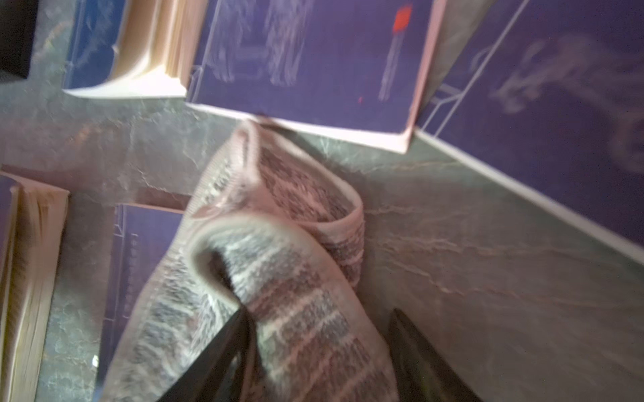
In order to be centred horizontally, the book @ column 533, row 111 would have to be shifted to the left.
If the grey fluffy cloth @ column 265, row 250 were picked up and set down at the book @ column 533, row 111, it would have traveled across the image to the right.
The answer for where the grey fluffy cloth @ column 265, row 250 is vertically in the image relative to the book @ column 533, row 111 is down.
